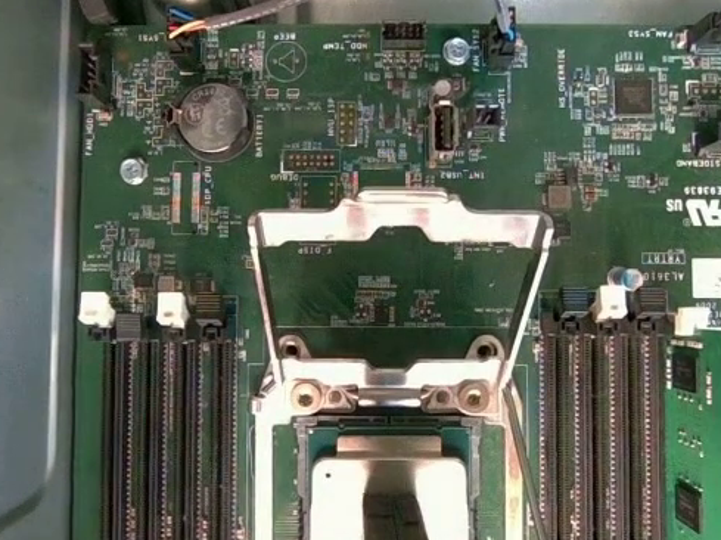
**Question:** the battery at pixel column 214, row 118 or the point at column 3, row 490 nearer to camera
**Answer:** the point at column 3, row 490

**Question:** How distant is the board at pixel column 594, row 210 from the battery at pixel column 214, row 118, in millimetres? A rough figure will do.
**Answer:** 113 millimeters

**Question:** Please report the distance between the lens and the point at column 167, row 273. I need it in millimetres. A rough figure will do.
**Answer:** 169 millimeters

